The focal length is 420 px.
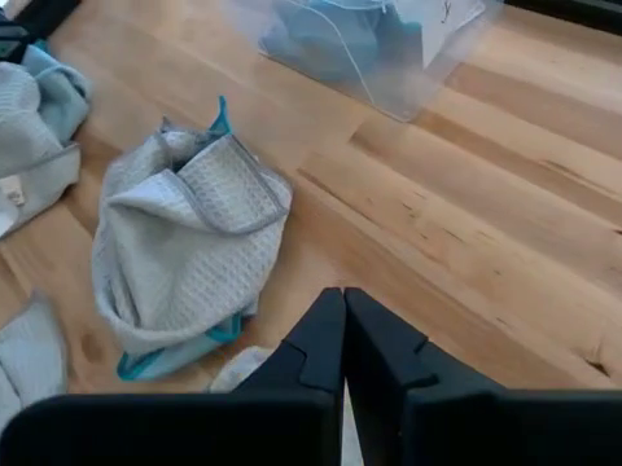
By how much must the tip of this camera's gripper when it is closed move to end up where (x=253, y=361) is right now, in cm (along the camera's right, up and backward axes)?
(-4.9, -7.0, -17.9)

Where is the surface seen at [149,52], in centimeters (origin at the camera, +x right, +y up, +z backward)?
(-19.9, 22.3, -51.5)

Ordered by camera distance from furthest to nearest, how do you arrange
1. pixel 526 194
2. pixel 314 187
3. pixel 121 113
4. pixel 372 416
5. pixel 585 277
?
pixel 121 113 → pixel 314 187 → pixel 526 194 → pixel 585 277 → pixel 372 416

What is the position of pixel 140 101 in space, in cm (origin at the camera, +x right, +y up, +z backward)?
(-19.9, 15.3, -48.6)

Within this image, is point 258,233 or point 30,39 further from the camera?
point 30,39

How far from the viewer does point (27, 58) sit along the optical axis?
0.55 m

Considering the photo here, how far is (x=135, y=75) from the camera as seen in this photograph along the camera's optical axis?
507 mm

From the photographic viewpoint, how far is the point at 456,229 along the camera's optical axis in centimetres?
31.4

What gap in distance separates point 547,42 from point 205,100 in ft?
1.07

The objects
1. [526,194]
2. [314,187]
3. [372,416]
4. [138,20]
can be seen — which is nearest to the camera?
[372,416]

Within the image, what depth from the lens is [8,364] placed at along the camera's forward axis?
0.38 metres

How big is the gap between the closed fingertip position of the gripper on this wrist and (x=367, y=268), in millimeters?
219

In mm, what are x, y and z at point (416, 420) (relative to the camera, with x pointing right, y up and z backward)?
(14, -25, -55)

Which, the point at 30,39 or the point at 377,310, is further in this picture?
the point at 30,39

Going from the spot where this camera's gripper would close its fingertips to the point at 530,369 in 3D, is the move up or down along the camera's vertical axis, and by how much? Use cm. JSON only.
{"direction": "down", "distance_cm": 6.8}

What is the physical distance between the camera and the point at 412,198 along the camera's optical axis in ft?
1.10

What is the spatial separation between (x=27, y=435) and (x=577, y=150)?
357mm

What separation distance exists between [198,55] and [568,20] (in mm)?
369

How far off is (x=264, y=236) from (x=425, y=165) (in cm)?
14.1

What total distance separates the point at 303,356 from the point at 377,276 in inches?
10.13

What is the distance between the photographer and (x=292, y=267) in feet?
1.13

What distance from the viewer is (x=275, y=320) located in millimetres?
333

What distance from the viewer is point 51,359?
0.38 metres

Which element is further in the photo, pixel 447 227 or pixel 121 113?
pixel 121 113

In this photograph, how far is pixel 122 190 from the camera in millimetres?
352

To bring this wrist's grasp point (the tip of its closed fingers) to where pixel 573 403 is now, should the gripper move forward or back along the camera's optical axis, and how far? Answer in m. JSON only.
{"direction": "back", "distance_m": 0.074}

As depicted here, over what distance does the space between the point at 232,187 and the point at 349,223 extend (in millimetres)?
99
